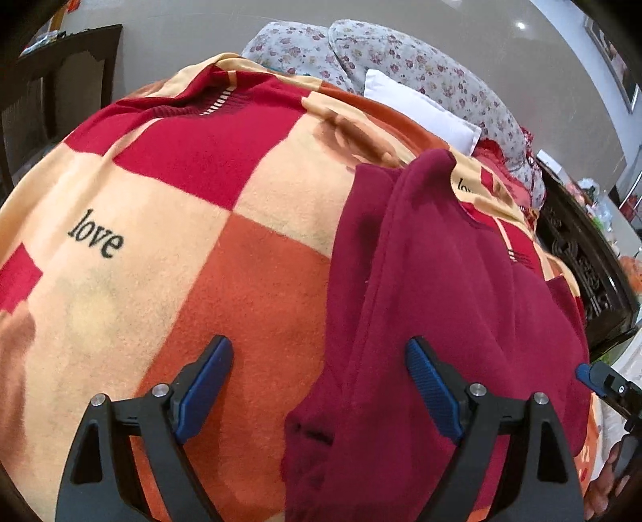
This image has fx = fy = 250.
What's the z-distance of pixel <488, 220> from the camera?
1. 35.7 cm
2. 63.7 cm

1.

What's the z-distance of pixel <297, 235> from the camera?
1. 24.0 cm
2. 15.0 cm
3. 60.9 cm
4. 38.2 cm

2.

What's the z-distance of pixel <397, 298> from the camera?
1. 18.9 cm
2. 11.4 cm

2.

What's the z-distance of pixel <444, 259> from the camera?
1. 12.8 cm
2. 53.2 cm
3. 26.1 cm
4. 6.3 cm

1.

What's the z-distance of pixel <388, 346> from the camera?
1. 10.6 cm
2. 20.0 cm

1.

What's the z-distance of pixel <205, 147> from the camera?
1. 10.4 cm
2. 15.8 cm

2.

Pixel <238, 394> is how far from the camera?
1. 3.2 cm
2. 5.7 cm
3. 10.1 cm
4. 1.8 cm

3.

